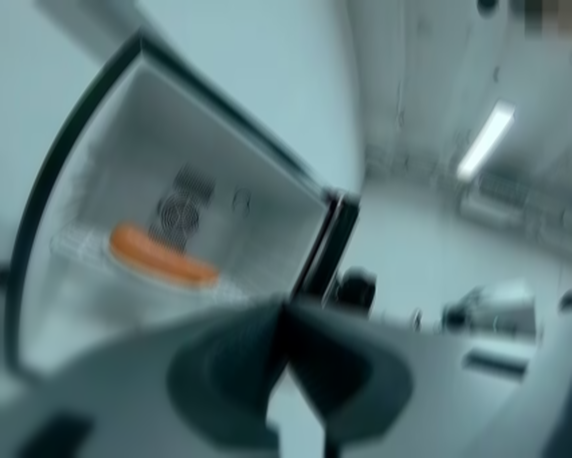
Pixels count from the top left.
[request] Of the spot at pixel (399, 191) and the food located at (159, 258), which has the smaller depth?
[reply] food located at (159, 258)
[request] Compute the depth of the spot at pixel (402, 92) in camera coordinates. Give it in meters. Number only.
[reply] 1.90
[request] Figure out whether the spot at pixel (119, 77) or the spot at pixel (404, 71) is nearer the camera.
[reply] spot at pixel (119, 77)
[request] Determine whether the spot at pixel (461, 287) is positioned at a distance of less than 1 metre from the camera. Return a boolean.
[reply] false
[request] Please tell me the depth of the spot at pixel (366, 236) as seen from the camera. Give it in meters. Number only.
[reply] 3.73
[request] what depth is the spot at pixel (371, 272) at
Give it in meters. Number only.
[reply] 3.54
